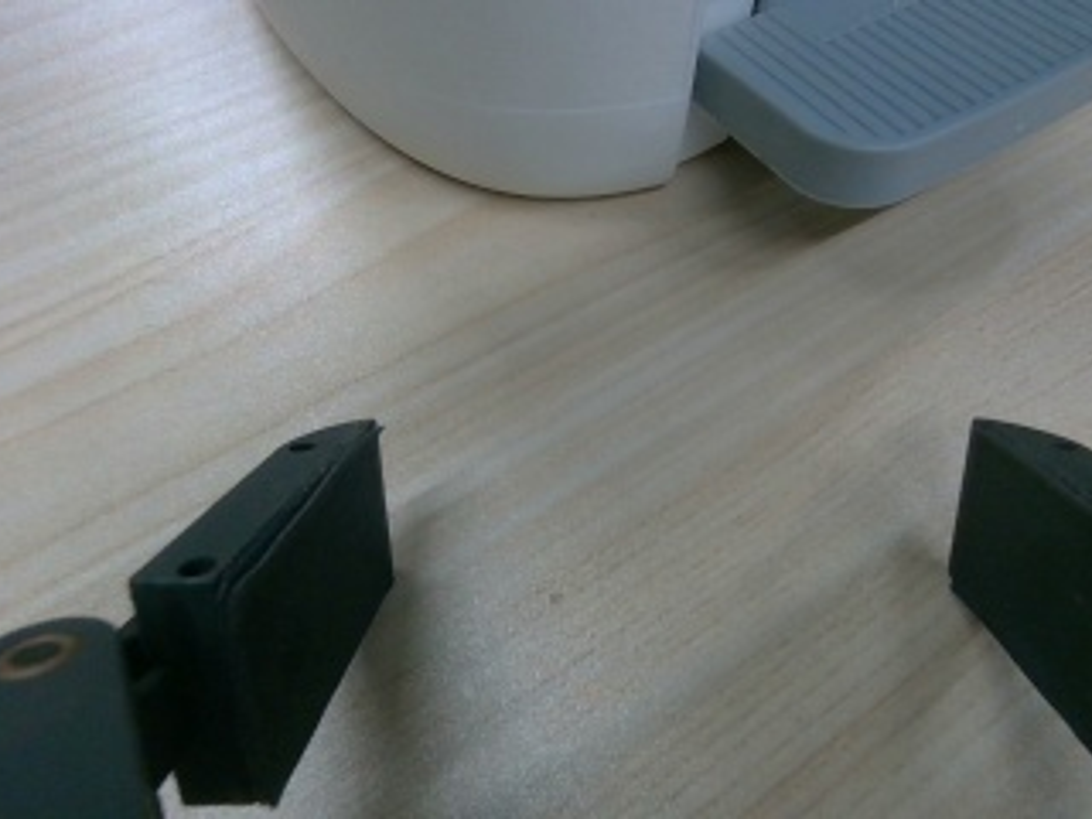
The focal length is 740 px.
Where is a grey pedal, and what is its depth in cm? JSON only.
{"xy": [871, 93], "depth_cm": 10.9}
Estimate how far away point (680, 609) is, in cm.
10.4
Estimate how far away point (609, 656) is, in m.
0.101
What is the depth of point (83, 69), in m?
0.159
